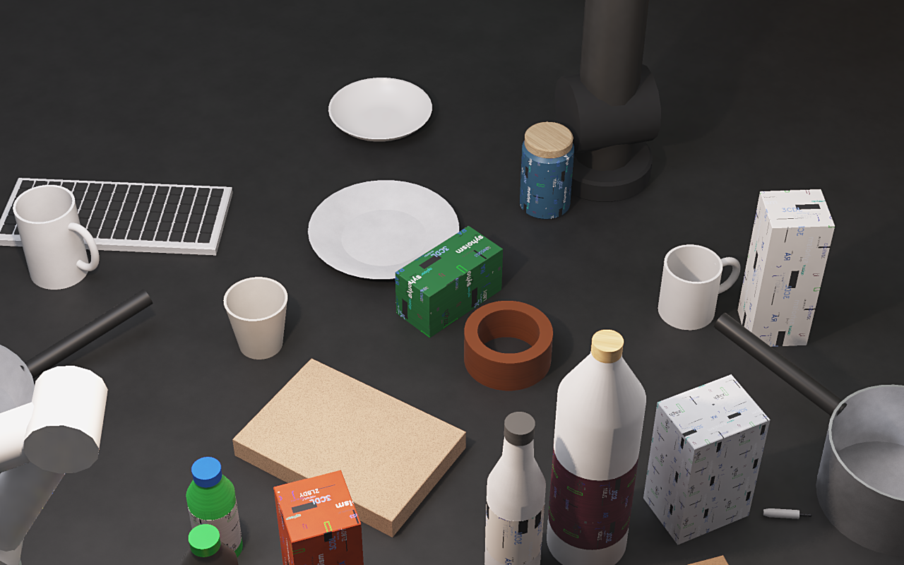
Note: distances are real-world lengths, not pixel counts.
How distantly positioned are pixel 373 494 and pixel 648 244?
574mm

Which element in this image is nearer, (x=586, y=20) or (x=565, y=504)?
(x=565, y=504)

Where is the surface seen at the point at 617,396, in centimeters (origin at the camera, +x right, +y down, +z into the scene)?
(16.0, 11.1, 143.8)

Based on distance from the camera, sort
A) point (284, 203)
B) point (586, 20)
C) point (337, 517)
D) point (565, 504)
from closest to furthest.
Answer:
1. point (337, 517)
2. point (565, 504)
3. point (586, 20)
4. point (284, 203)

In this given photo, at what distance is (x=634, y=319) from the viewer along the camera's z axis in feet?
6.196

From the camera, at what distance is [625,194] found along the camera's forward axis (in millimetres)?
2052

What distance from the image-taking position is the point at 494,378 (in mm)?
1788

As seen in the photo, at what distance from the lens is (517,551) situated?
1.544 m

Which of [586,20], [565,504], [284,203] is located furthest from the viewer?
[284,203]

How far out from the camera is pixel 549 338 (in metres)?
1.795

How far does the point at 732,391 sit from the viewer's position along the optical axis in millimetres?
1578

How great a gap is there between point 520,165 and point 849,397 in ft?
2.112

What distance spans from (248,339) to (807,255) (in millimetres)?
677

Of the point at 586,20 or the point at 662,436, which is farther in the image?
the point at 586,20

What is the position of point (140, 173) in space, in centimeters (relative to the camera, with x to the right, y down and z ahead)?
(-44.1, -15.4, 210.1)

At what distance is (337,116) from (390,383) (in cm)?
52.9

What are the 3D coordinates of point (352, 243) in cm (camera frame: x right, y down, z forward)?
(-13.4, -5.2, 198.7)

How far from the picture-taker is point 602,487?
4.938ft

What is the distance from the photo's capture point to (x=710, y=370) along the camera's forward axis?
182.4cm

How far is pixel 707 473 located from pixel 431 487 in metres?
0.317

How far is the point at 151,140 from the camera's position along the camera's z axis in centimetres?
215.6

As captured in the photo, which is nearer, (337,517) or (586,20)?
(337,517)

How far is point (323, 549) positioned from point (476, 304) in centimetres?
55.2
